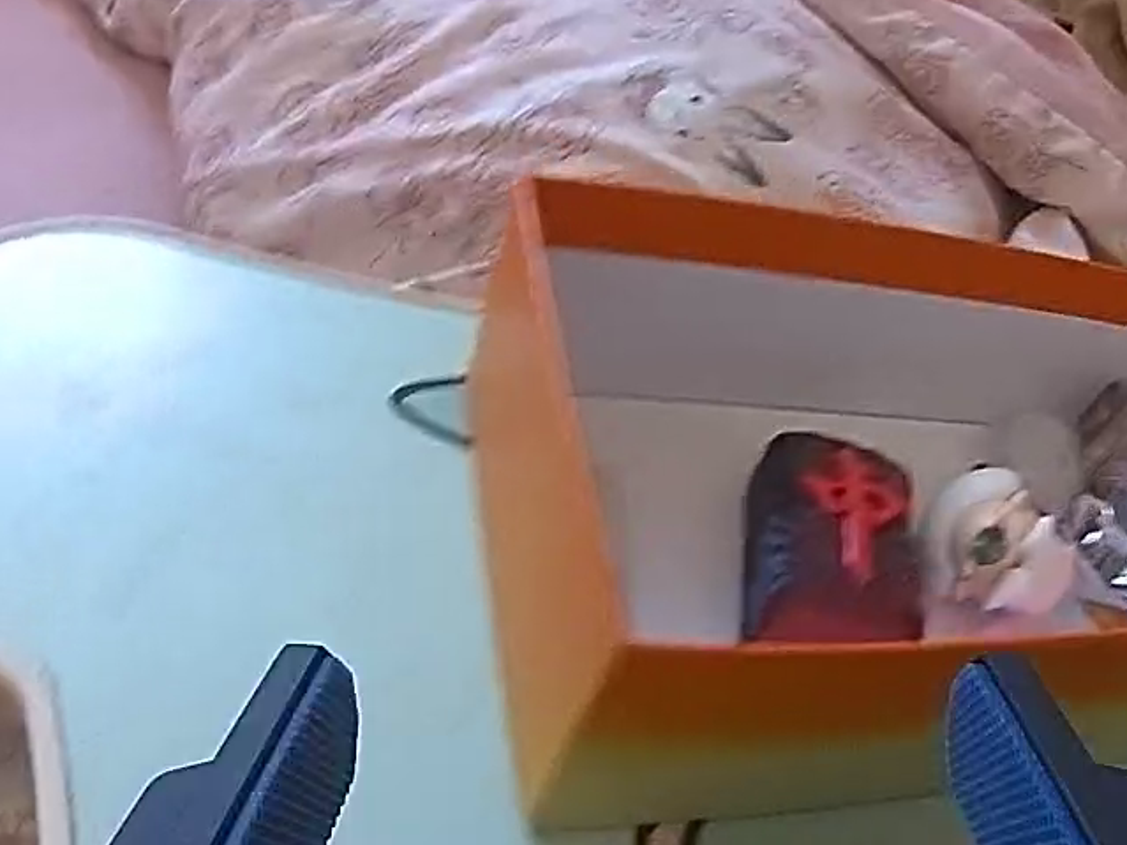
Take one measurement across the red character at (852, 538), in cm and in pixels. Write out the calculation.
Actual size: about 4.0 cm
Edges: (745, 538), (914, 538)
Size in pixels = 914 - 745 = 169 px
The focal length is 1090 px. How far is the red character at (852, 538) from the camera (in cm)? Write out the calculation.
Distance from the camera = focal length * actual size / size in pixels = 1090 * 4.0 / 169 = 25.8 cm
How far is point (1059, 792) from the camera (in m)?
0.085
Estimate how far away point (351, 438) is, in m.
0.259
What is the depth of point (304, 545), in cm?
23.2
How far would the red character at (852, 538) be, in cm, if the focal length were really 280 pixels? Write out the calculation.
Distance from the camera = focal length * actual size / size in pixels = 280 * 4.0 / 169 = 6.6 cm
